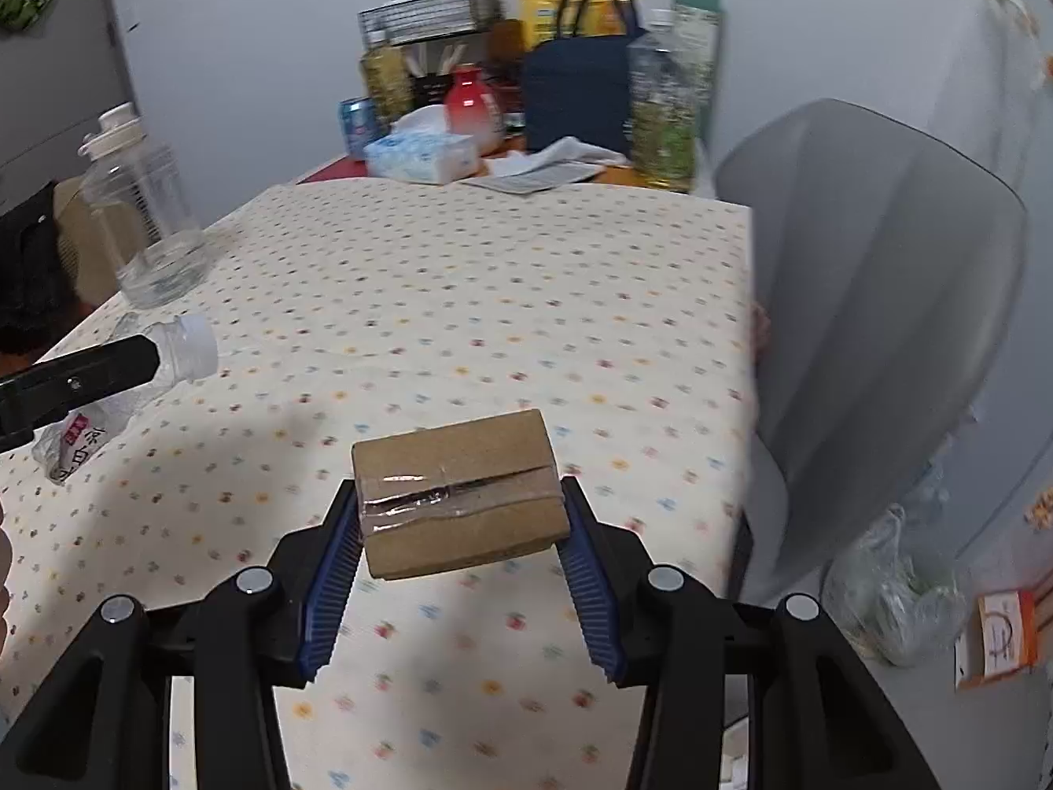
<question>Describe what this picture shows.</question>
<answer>A black gripper holds a small taped cardboard box above a table with a patterned cloth, with bottles, a tissue pack and other household items around and a grey chair to the right.</answer>
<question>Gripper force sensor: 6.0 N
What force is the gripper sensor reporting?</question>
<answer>6.0 N</answer>
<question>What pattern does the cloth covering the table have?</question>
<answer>It is off-white with small, scattered multicoloured motifs.</answer>
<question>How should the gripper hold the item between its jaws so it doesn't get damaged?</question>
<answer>Gently, without crushing it.</answer>
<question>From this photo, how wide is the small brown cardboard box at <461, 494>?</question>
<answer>The small brown cardboard box at <461, 494>: about 1.8 inches.</answer>
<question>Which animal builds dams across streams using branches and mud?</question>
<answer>The beaver.</answer>
